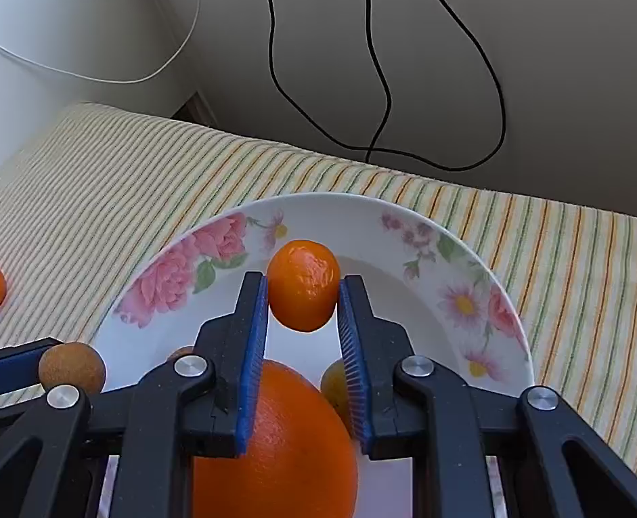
<question>Say which is more distant from the camera: the small tangerine at (304, 284) or the large orange at (276, 472).</question>
<answer>The small tangerine.</answer>
<question>Depth reading at the floral plate at (499, 296)?</question>
<answer>Approx. 141 mm.</answer>
<question>In this picture, how far from the camera is pixel (59, 85)?</question>
<answer>Approx. 372 mm.</answer>
